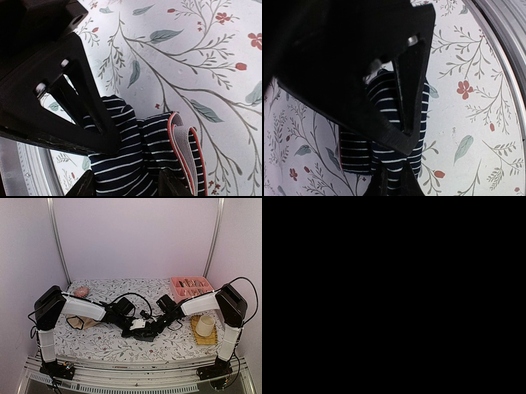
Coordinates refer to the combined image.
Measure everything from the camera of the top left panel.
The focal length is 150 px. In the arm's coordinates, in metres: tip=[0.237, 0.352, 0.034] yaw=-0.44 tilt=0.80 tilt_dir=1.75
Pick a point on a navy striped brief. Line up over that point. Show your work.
Navy striped brief: at (130, 170)
Where the gripper would land: (128, 175)
Offset right in the picture ≈ 0.006 m
Offset up in the picture ≈ 0.006 m
Picture right, in the arm's axes = (cos(yaw), sin(yaw)) = (cos(-0.44), sin(-0.44)) = (0.905, -0.426)
Picture up, in the arm's axes = (-sin(yaw), cos(yaw)) = (0.426, 0.905)
Move = offset right · picture right + offset up · picture up = 0.006 · (0.905, -0.426) + 0.006 · (0.426, 0.905) = (0.008, 0.003) m
Goal = tip + move = (0.237, 0.352) + (0.008, 0.003) = (0.245, 0.355) m
Distance to move = √(0.008² + 0.003²) = 0.009 m
Lined up before the move (within 0.02 m)? 0.009 < 0.02, so yes
